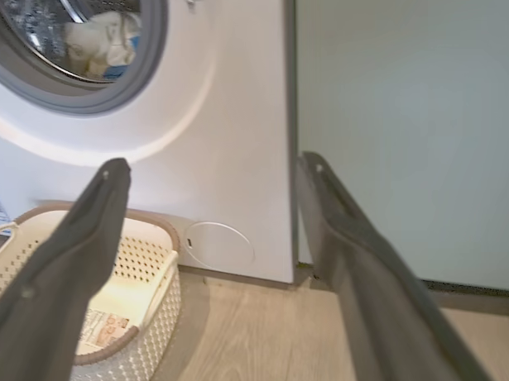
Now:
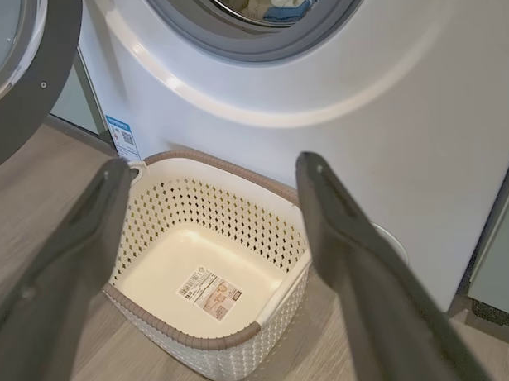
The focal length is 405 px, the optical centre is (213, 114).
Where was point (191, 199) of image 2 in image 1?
hidden
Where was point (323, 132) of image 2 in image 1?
[159, 160]
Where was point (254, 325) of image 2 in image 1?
[132, 328]
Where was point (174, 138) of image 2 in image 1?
[40, 195]
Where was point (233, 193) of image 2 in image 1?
hidden
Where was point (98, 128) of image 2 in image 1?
out of view
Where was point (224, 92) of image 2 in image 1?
[78, 144]
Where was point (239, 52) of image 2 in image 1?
[82, 107]
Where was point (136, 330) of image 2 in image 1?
out of view
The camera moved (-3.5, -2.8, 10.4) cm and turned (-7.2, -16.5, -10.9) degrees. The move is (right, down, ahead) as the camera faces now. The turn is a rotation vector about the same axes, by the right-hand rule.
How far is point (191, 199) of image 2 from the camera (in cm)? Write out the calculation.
Match in image 1: hidden, so can't triangulate
Depth ≈ 65.7 cm
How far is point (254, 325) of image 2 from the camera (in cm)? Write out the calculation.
Match in image 1: (132, 328)
Lens distortion: small
Corrected for the turn = (132, 328) rotated by (7.2, 16.5, 10.9) degrees = (219, 255)
Parallax in y = 255 − 325 = -70 px
Pixels from centre = 255 − 114 = 141 px
Depth = (focal length × move down − pixels from centre × move ahead) ÷ parallax = (405 × (-2.8) − 141 × 10.4) ÷ (-70) = (-1134 − 1466.4) ÷ (-70) = -2600.4 ÷ (-70) = 37.1 cm
